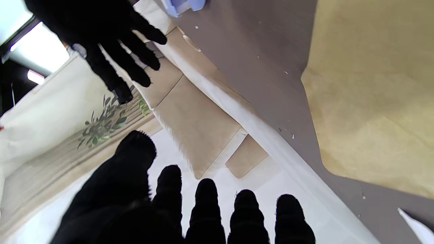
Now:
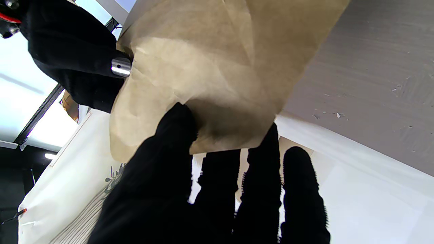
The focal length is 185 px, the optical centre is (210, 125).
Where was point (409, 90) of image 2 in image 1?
hidden
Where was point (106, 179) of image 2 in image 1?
[86, 122]
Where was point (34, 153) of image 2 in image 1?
[17, 68]
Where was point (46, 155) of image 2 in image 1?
[28, 74]
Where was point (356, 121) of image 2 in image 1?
[303, 146]
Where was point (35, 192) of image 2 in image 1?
[14, 114]
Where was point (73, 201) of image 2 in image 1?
[51, 133]
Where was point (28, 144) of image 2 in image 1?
[10, 58]
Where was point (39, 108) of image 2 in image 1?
[28, 22]
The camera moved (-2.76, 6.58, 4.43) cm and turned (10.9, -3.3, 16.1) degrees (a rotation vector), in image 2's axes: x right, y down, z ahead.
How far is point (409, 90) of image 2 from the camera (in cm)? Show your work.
Same point in image 1: hidden, so can't triangulate
Depth ≈ 21.7 cm
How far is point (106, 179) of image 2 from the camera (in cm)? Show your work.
Same point in image 1: (86, 122)
Lens distortion: small
Without the rotation = (86, 122) rotated by (-10.9, 3.3, -16.1) degrees = (106, 190)
Disparity in y = 190 − 179 = 11 px
Pixels from centre = 190 − 125 = 65 px
Depth = (focal length × move down − pixels from centre × move ahead) ÷ disparity = (185 × 6.58 − 65 × 4.43) ÷ 11 = (1217.3 − 287.95) ÷ 11 = 929.35 ÷ 11 = 84.5 cm
